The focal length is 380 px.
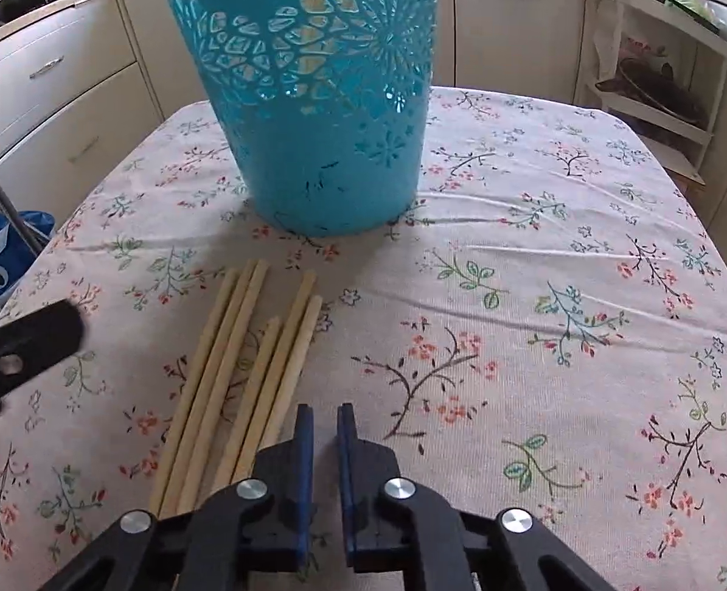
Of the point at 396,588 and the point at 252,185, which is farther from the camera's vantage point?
the point at 252,185

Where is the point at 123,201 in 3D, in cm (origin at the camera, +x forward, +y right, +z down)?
(24.1, -18.3, -7.7)

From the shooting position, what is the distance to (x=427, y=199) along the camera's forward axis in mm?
214

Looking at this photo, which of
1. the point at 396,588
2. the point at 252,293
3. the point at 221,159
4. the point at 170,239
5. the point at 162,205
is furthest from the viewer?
the point at 221,159

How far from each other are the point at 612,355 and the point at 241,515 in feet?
0.51

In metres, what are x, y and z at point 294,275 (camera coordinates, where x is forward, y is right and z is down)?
(0.179, -0.033, -0.010)

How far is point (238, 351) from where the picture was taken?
150 millimetres

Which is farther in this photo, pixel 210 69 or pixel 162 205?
pixel 162 205

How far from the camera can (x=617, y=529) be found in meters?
0.09

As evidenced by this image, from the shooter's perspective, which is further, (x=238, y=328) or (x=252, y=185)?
(x=252, y=185)

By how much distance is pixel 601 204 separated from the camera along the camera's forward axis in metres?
0.21

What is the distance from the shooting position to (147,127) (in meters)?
1.20

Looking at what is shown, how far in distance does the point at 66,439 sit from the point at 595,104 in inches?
45.16

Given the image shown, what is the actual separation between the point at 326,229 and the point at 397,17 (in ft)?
0.36

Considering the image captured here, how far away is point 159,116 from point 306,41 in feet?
5.05

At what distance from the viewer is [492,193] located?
21.6 centimetres

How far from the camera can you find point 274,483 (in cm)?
8.1

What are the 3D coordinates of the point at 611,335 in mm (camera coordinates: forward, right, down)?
(144, 115, 16)

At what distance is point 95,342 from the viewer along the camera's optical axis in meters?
0.15

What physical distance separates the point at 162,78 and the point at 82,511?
152.9 cm

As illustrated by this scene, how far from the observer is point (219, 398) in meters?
0.14

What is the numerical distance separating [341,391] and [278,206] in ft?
0.34

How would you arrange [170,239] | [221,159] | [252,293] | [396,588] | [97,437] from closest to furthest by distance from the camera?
[396,588] < [97,437] < [252,293] < [170,239] < [221,159]
